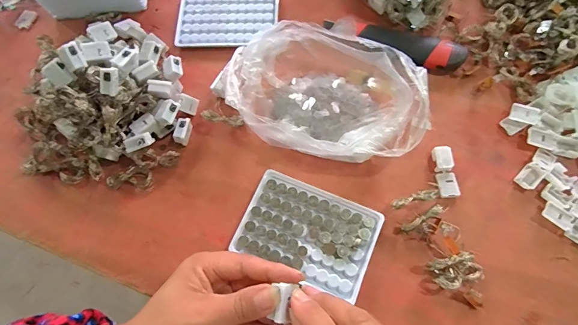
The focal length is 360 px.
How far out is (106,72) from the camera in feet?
1.162

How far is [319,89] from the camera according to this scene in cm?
43.6

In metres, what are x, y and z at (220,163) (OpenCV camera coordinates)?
(-0.077, 0.002, 0.407)

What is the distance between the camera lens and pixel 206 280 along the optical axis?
27.0 cm

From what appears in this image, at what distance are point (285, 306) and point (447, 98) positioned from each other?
0.313 meters

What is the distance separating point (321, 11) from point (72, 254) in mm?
406

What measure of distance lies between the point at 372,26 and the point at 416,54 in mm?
65

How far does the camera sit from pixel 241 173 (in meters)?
0.402

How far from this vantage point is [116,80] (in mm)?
363

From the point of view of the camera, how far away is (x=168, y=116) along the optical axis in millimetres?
395

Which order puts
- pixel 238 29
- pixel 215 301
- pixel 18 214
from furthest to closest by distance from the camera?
pixel 238 29 > pixel 18 214 > pixel 215 301

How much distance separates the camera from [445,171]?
39.0 centimetres

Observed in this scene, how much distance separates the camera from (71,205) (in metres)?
0.398

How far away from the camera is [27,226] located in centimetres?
39.0

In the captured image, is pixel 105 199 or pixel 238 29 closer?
pixel 105 199

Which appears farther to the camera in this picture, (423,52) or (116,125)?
(423,52)

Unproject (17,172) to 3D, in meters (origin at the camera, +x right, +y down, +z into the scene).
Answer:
(-0.308, 0.011, 0.413)

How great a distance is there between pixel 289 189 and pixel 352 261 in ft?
0.309

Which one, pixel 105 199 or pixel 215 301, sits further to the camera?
pixel 105 199

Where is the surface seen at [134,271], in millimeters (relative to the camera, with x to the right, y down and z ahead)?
(-155, 111, 368)

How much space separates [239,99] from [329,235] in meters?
0.165

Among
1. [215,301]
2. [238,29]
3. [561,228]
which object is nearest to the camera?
[215,301]

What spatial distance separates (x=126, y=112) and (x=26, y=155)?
0.433 ft
